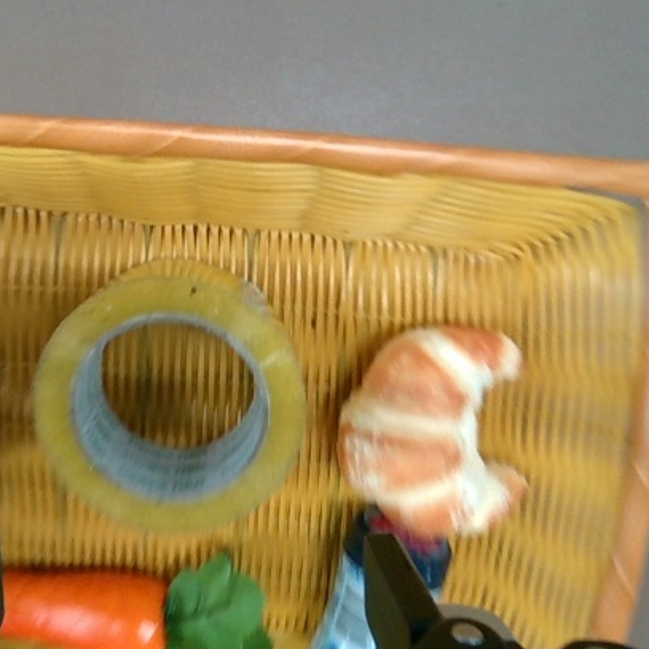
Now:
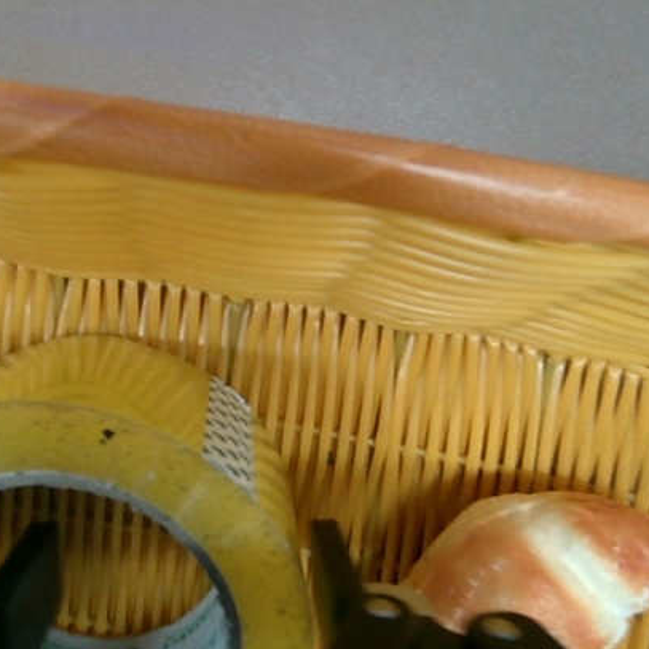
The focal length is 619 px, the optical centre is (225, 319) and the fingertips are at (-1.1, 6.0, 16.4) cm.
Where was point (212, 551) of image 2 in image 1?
[249, 351]
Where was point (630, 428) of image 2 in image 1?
[485, 289]
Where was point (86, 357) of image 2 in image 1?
[171, 265]
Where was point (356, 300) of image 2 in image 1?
[317, 223]
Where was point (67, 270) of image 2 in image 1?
[152, 220]
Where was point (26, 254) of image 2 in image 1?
[131, 211]
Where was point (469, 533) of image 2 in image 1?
[392, 348]
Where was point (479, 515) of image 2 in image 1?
[398, 339]
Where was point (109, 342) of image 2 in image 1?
[179, 260]
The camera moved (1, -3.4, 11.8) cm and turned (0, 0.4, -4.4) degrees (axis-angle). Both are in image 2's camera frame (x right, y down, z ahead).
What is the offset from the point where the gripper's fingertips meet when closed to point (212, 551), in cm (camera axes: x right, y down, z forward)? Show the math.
In image 1: (249, 351)
Lens distortion: small
With the camera's turn undone = (249, 351) rotated by (0, -0.4, 4.4) degrees = (242, 353)
Parallax in y = 353 - 551 = -198 px
Pixels from centre = 353 - 319 = 34 px
Depth = (focal length * move down - pixels from centre * move ahead) / parallax = (619 * (-3.4) - 34 * 11.8) / (-198) = (-2104.6 - 401.2) / (-198) = -2505.8 / (-198) = 12.7 cm
Right of the camera = (x - centre x) * depth / focal length = (212 - 225) * 12.7 / 619 = -0.3 cm
Down from the camera = (y - centre y) * depth / focal length = (551 - 319) * 12.7 / 619 = 4.8 cm
From the fingertips = (right, down, depth) - fingertips = (-0.3, 4.8, 12.7) - (-1.1, 6.0, 16.4) = (0.8, -1.2, -3.7) cm
Between the fingers? maybe
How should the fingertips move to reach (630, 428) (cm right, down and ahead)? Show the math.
In image 1: (485, 289)
Lens distortion: small
With the camera's turn undone = (485, 289) rotated by (0, -0.4, 4.4) degrees = (481, 309)
Parallax in x = 481 - 630 = -149 px
Pixels from centre = 481 - 225 = 256 px
Depth = (focal length * move right - pixels from centre * move ahead) / parallax = (619 * 1 - 256 * 11.8) / (-149) = (619 - 3020.8) / (-149) = -2401.8 / (-149) = 16.1 cm
Right of the camera ~ 10.7 cm
Down from the camera ~ 2.9 cm
From the fingertips = (right, down, depth) - fingertips = (10.7, 2.9, 16.1) - (-1.1, 6.0, 16.4) = (11.8, -3.1, -0.3) cm
Between the fingers? no
